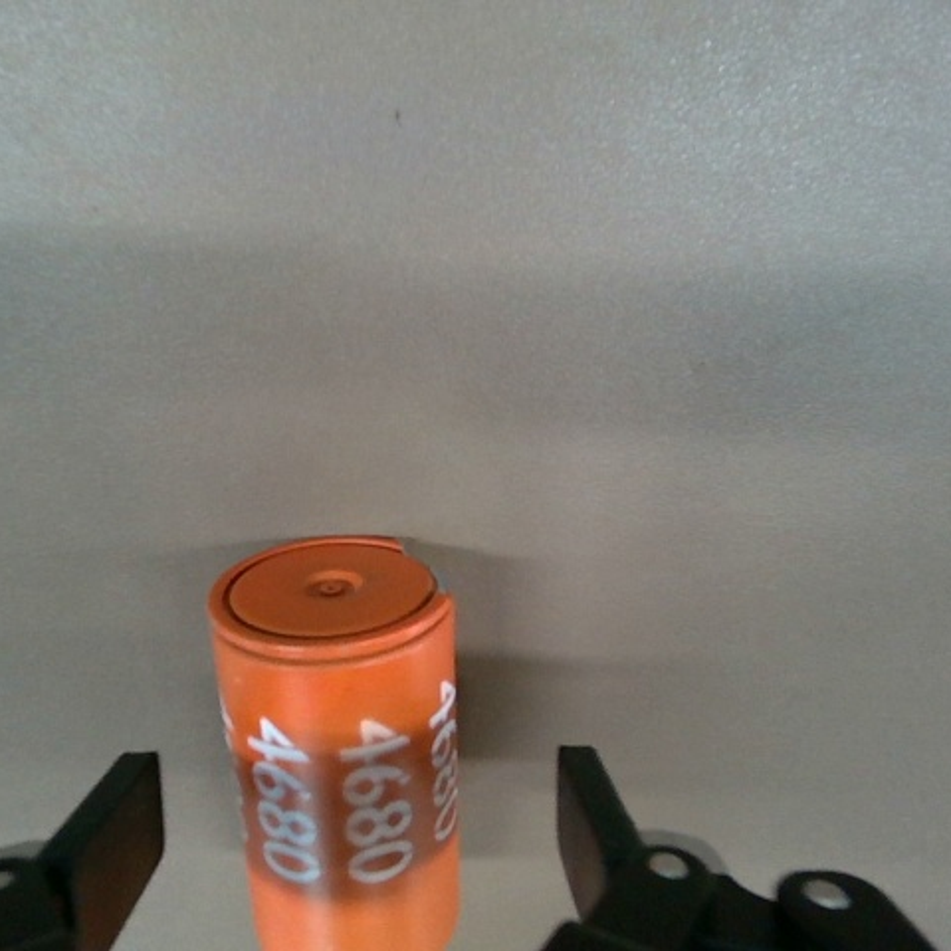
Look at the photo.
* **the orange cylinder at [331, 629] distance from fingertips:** 2.0 in.
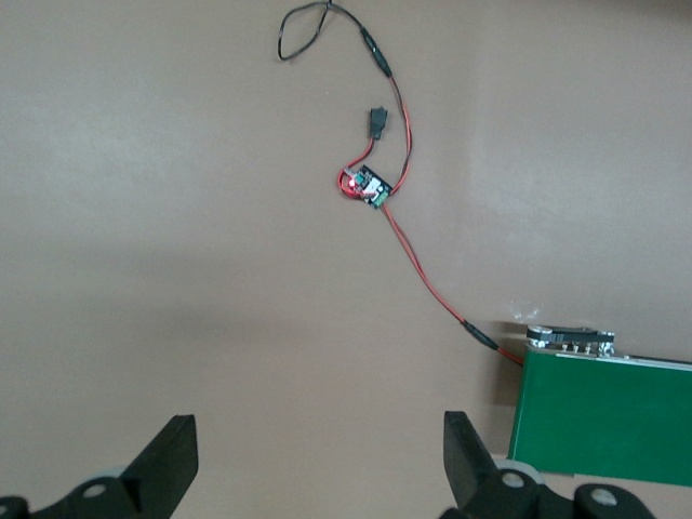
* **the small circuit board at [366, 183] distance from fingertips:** 16.0 in.
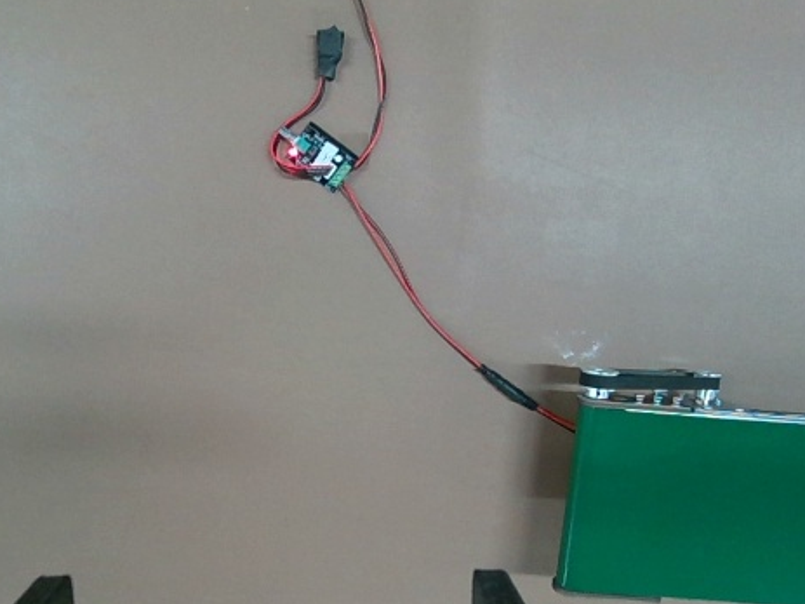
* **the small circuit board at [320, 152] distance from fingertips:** 16.8 in.
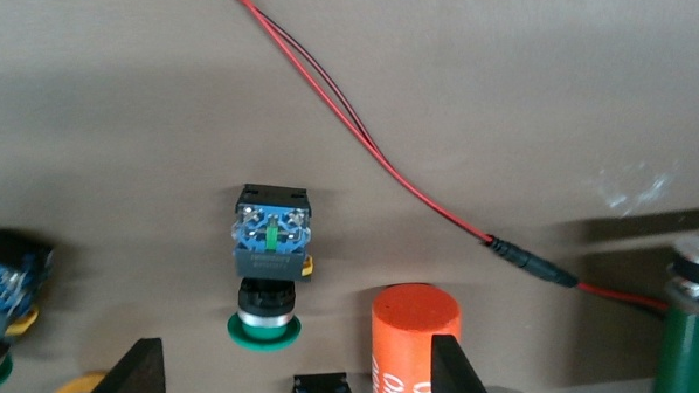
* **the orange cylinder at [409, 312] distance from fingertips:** 3.5 in.
